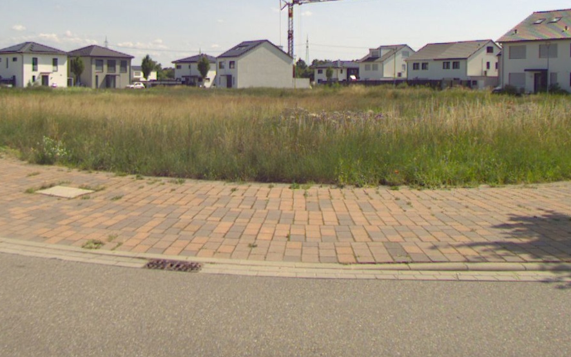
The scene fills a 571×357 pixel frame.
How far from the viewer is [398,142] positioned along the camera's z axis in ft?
34.4

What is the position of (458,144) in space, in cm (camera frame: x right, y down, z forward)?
(285, -58, 1124)

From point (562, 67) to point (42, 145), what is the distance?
6666cm

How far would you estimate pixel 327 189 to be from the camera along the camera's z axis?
29.6 feet

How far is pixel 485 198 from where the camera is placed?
341 inches

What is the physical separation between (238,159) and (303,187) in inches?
51.2

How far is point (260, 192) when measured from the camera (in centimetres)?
870

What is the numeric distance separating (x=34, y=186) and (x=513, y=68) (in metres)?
70.7

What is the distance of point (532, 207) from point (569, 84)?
65689 mm

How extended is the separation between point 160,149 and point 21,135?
445cm

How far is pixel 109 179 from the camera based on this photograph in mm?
9477

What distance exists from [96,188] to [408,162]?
467cm

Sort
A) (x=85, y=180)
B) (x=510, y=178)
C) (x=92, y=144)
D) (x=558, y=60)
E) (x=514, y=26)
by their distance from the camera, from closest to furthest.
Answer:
(x=85, y=180) → (x=510, y=178) → (x=92, y=144) → (x=558, y=60) → (x=514, y=26)

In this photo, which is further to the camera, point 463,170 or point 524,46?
point 524,46

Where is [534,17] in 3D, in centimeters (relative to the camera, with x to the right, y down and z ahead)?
(2788, -1777, 7498)

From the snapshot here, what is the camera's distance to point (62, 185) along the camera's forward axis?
356 inches

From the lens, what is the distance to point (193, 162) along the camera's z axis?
990cm

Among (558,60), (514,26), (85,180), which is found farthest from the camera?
(514,26)

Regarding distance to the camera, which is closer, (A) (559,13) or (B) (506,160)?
(B) (506,160)

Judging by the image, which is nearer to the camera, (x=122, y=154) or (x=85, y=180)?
(x=85, y=180)

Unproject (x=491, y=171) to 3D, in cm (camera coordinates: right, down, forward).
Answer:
(307, -15, 1025)

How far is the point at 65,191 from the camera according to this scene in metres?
8.73

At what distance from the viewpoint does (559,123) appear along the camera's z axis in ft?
48.0
